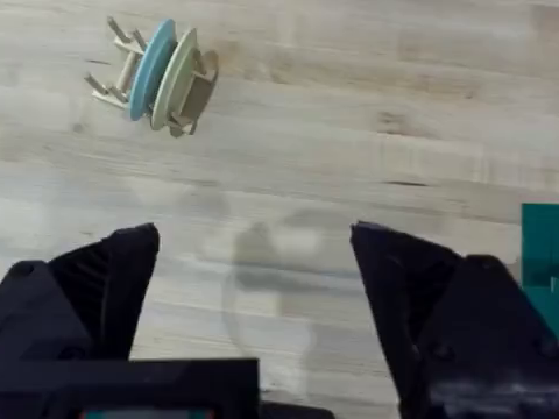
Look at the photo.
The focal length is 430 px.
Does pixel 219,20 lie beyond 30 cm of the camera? Yes
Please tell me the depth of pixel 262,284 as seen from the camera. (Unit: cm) Somewhere near 51 cm.
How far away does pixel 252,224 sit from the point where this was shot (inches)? Looks like 20 in.
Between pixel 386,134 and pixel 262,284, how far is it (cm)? ~23 cm
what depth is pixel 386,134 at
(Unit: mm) 524 mm or so.
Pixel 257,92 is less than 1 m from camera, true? Yes
